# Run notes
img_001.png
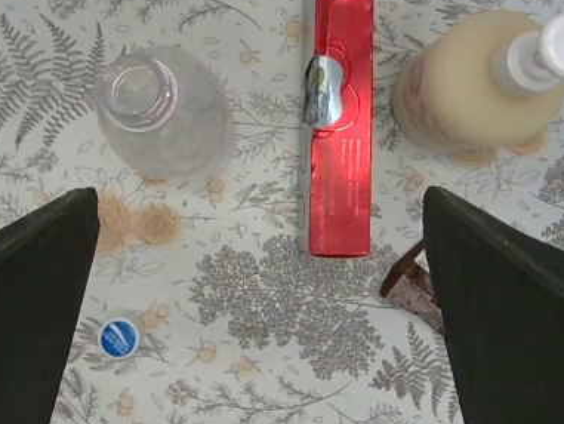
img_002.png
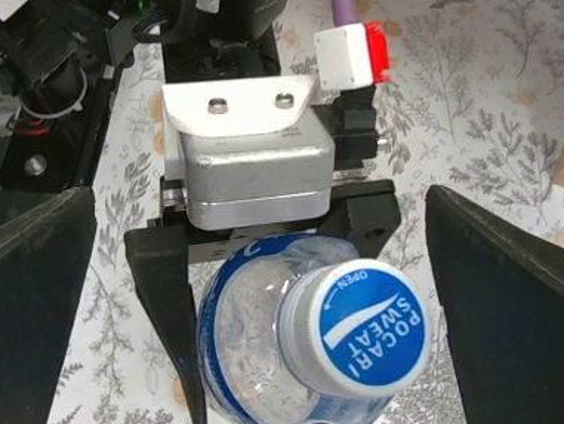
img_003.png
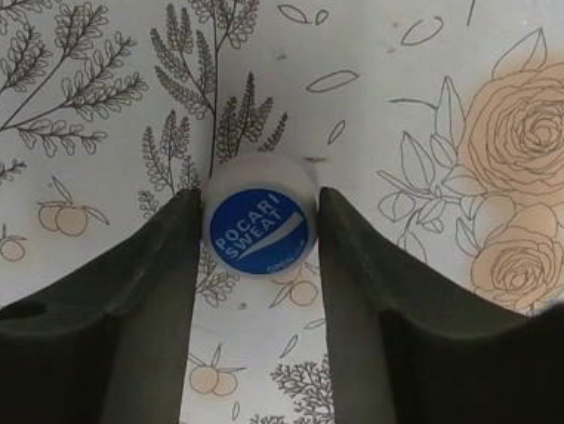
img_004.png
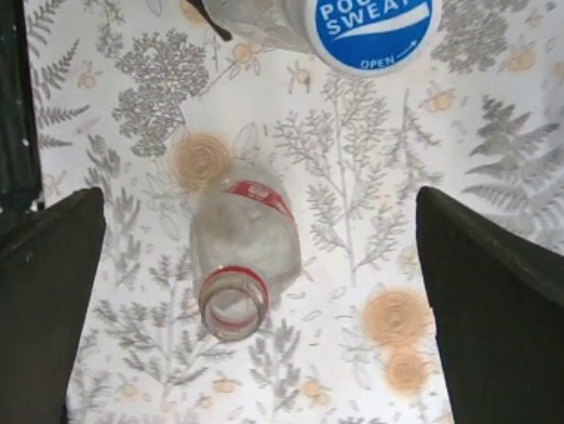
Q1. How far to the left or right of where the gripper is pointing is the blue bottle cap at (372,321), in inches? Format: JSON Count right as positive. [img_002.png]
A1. {"right_in": 1.0}

